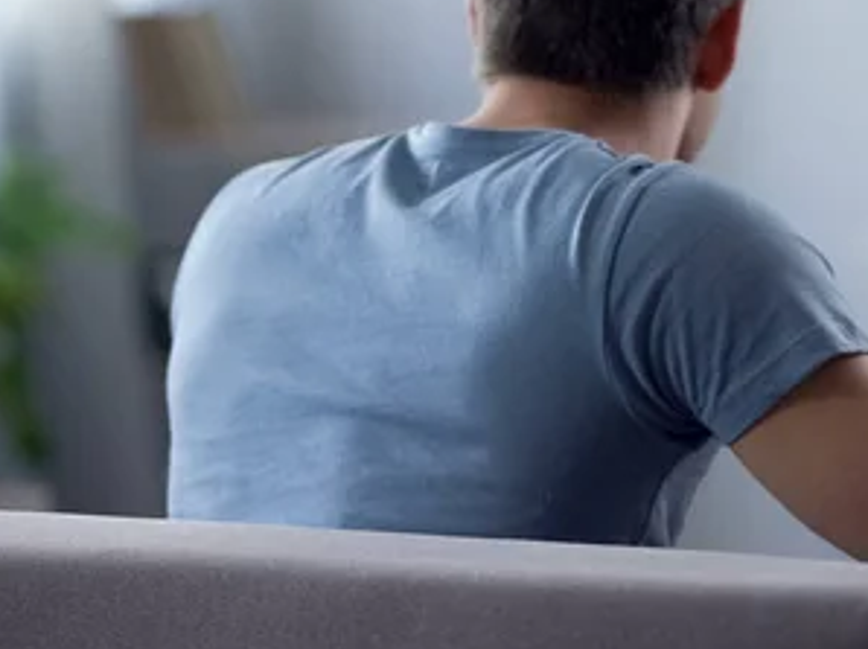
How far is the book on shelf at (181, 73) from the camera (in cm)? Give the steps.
Edge pixels: (170, 13), (193, 133)
Actual size ≈ 20.7 cm
Apparent size = √((193 − 170)² + (133 − 13)²) = 122 px
Focal length ≈ 2870 px
Distance from the camera = focal length × actual size / apparent size = 2870 × 20.7 / 122 = 487.0 cm
